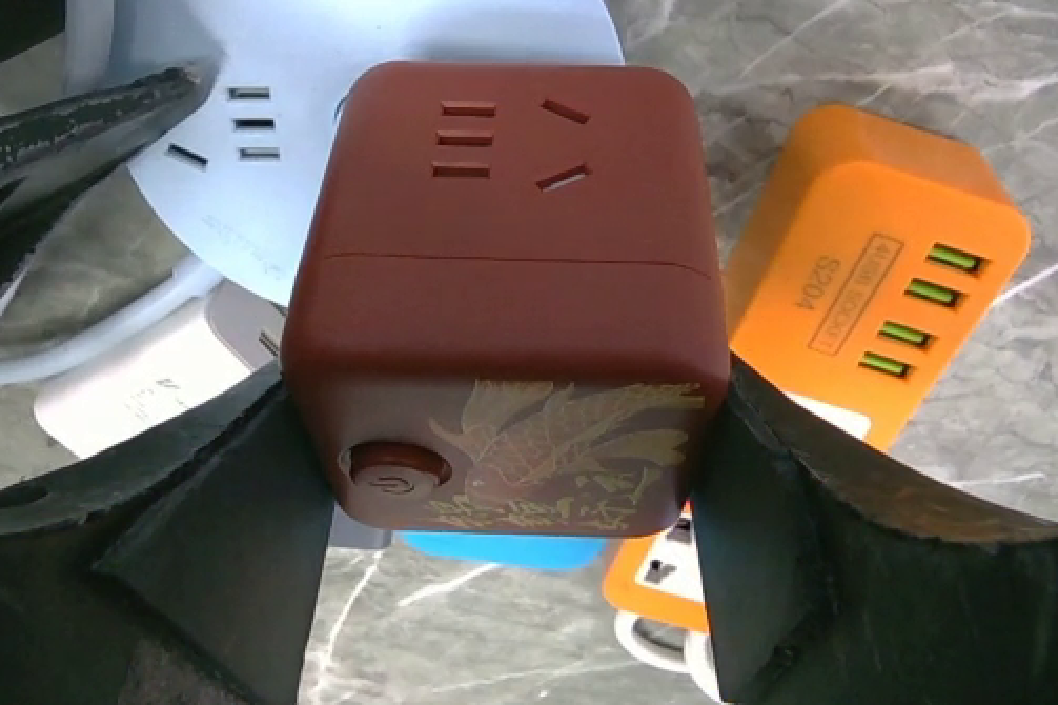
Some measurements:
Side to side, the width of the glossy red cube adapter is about 0.054 m.
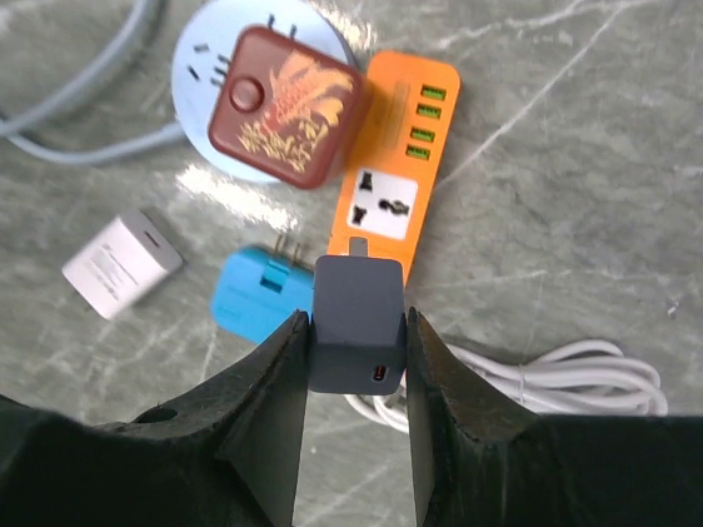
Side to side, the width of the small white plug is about 0.045 m.
